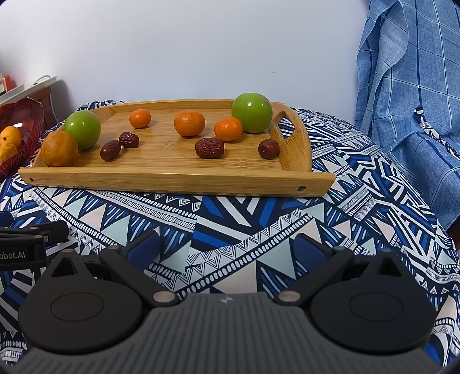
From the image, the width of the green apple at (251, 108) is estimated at 5.4 cm.
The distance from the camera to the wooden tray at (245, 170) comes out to 18.1 cm.
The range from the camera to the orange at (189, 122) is 25.9 cm.
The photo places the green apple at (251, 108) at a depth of 26.6 cm.
